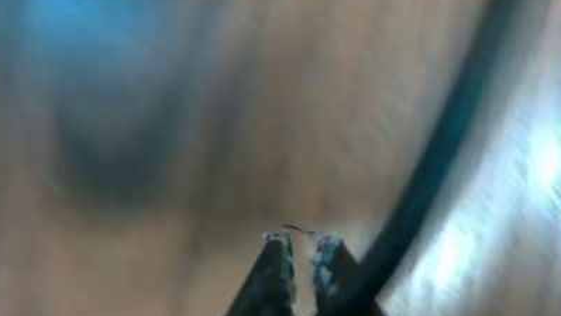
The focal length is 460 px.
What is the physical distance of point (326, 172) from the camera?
0.138 metres

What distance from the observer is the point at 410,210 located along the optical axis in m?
0.135

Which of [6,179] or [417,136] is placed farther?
[6,179]

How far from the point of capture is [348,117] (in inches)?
5.26

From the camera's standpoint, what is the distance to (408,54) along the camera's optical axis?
0.127m

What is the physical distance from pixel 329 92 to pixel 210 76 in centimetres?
3.6

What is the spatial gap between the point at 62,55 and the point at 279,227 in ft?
0.291

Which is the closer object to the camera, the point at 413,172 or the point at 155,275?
the point at 413,172

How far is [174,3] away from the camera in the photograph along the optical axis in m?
0.137

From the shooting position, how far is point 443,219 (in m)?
0.134

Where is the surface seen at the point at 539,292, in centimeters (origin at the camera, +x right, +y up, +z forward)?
(7.5, -3.9, 13.3)

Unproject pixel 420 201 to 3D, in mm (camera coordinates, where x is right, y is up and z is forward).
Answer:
(41, -12, 134)

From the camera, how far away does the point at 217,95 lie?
14.0 centimetres

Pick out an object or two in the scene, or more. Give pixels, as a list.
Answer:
- blurred black cable (470, 95)

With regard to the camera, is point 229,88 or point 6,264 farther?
point 6,264

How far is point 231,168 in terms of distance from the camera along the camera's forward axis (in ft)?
0.471

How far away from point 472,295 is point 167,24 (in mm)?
123

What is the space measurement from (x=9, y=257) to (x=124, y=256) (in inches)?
1.74
